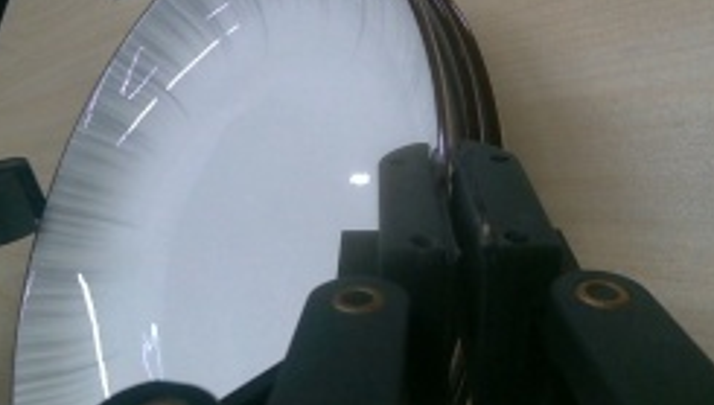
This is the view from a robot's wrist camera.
Estimate how far point x=217, y=272 lies from point x=470, y=246 in the physical scene. No need to be exact.

approx 15 cm

Estimate how far point x=243, y=155 lies from point x=572, y=380 in the physical scene. No need to be exact.

approx 18 cm

Estimate how far point x=263, y=219 lies from point x=391, y=292 in the physical scene. No need to be exact.

approx 14 cm

the depth at point x=217, y=272? No need to be exact.

I'd estimate 22 cm.

Please tell me whether point x=572, y=380 or point x=263, y=219 is farther from the camera.

It's point x=263, y=219.

I want the one farther from the camera, point x=391, y=292 or point x=243, y=155.

Point x=243, y=155 lies farther out.

How far does the camera sit from point x=470, y=246? No need to be exact.

The camera is 8 cm from point x=470, y=246.

How far off is point x=240, y=97 from whoever took this picture? No need to be exact.

Point x=240, y=97 sits about 23 cm away.

